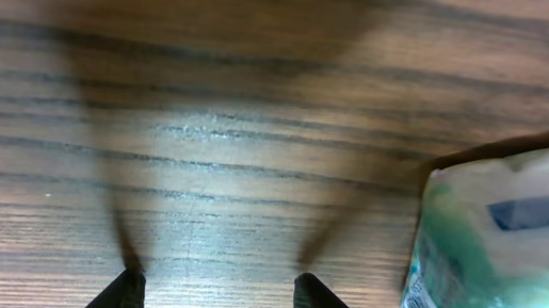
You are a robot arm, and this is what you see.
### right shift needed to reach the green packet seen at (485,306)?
yes

